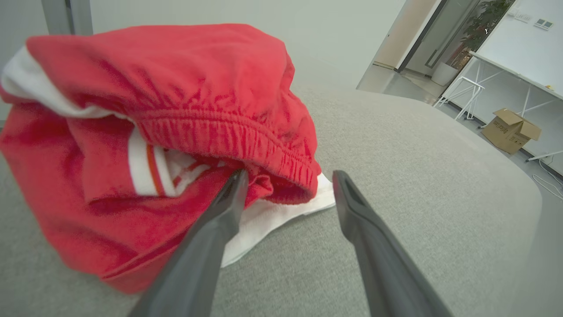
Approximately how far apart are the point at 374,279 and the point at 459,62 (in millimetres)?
5221

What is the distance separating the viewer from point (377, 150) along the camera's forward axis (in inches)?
12.74

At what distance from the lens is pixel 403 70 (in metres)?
3.80

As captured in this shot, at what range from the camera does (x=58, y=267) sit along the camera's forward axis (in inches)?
4.71

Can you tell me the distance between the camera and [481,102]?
108.02 inches

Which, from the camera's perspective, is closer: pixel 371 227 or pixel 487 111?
pixel 371 227

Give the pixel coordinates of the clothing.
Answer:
(154, 110)

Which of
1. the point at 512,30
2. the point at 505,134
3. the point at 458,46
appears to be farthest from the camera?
the point at 458,46

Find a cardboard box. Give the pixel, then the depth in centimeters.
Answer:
[510,129], 211.9 centimeters

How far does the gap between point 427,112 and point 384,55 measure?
3.39 meters

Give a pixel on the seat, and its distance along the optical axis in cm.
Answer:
(396, 176), 29.0 cm

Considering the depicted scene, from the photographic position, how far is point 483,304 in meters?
0.20

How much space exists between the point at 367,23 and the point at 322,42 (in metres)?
0.20

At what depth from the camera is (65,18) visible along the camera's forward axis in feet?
1.36

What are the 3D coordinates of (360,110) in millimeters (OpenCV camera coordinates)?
(159, -94, 425)

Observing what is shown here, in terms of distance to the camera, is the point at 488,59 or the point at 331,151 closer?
the point at 331,151

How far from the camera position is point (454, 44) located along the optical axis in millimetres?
3826

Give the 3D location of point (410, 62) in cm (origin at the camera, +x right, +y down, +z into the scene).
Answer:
(227.1, -166.7, 372.6)

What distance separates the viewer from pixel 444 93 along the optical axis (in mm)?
3074

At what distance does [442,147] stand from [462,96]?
3374 millimetres
